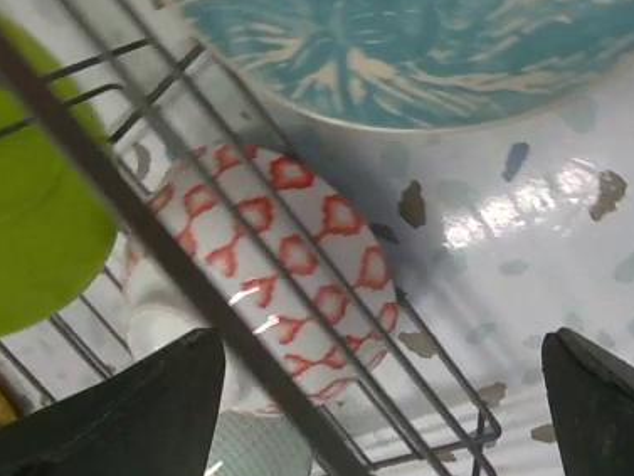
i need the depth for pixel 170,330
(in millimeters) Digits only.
237
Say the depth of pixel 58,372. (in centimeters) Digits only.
46
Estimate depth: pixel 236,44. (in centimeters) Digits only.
23
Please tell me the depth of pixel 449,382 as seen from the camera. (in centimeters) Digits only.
30
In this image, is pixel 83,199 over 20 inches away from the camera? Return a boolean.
false
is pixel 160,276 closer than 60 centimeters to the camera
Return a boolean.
true
